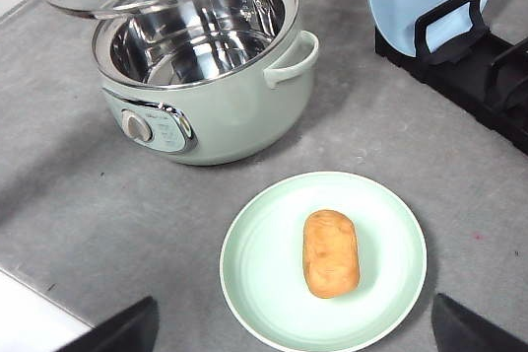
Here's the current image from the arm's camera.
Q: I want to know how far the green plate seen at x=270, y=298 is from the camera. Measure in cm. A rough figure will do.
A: I'd estimate 43cm.
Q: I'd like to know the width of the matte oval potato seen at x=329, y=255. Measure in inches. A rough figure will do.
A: I'd say 2in.
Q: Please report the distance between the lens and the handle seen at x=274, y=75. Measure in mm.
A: The handle seen at x=274, y=75 sits about 454mm away.
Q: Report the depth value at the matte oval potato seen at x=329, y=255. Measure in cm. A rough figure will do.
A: Looks like 39cm.
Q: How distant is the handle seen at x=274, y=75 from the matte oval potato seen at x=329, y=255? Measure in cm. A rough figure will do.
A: About 19cm apart.
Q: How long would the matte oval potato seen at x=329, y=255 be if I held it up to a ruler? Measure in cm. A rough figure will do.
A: Roughly 8cm.
